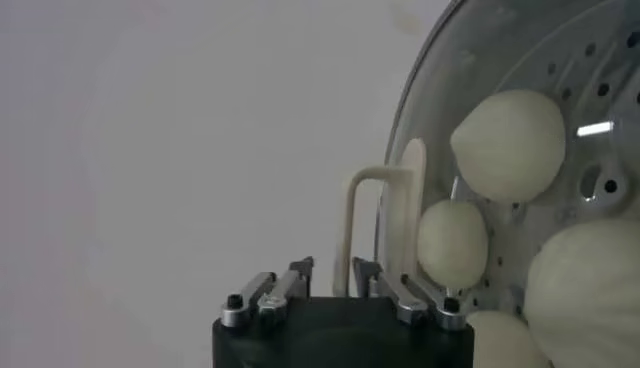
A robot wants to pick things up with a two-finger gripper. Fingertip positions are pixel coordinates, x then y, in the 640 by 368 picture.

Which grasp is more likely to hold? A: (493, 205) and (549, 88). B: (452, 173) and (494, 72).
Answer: A

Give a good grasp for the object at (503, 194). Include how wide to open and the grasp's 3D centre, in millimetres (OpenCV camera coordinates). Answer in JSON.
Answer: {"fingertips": [[508, 211], [513, 83]], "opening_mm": 88, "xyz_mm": [132, -26, 227]}

